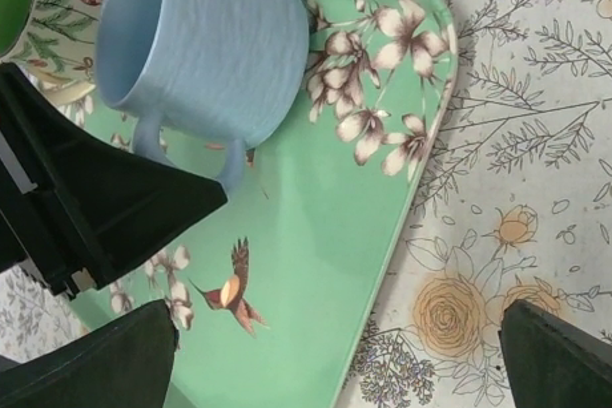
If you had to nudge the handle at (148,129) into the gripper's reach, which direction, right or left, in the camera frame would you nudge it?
right
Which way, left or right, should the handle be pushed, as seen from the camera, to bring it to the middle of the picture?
right
